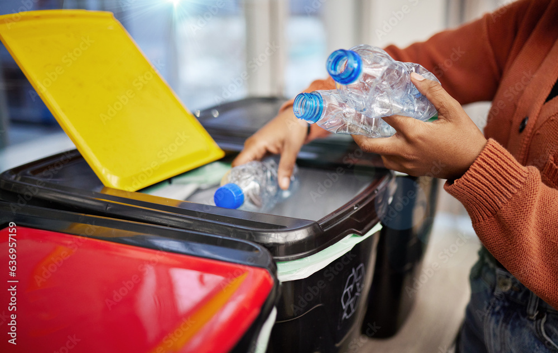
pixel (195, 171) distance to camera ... 112 cm.
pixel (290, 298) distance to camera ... 80 cm.
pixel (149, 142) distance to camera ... 104 cm.
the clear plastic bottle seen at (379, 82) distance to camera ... 79 cm.
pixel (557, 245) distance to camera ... 78 cm.
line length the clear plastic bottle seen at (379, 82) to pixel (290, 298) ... 33 cm.
